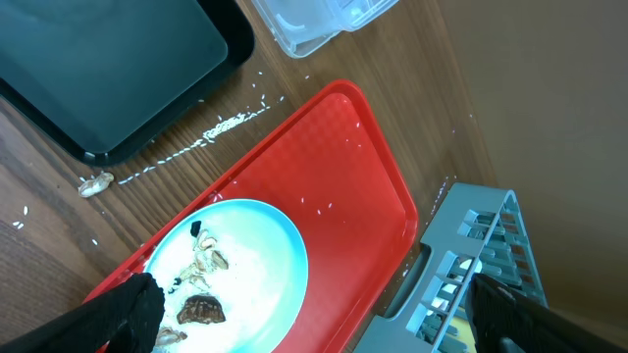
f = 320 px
Input: Which object is closer to the gripper's fingertips in 3D space, the large light blue plate at [245, 220] or the red tray at [319, 170]?
Output: large light blue plate
Input: where is the black tray at [226, 15] relative to the large light blue plate at [245, 220] in camera left/right, up/down, forward/back terms? (in mm)
Output: left: 11, up: 199 and back: 38
